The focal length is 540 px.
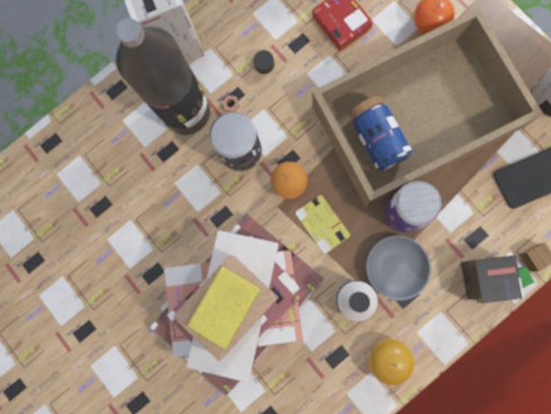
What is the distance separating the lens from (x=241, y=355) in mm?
798

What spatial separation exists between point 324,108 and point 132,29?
0.335m

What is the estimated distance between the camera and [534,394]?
93.0 centimetres

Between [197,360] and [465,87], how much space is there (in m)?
0.632

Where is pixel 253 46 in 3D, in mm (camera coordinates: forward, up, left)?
(960, 288, 40)

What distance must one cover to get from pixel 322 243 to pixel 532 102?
15.68 inches

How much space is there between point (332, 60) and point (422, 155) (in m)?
0.231

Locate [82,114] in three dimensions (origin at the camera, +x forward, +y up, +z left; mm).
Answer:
(961, 166, 348)

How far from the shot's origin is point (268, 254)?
0.816 meters

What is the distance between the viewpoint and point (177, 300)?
86.6 cm

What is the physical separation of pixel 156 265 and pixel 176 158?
190 mm

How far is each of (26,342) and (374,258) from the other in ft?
1.992

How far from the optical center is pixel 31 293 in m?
0.922

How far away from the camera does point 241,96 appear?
3.111 ft

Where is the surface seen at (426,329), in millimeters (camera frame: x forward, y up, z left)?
(875, -199, -245)

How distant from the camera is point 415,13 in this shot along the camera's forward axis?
0.909 metres

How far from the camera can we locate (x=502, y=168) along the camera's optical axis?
0.896 meters

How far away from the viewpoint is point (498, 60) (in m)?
0.865
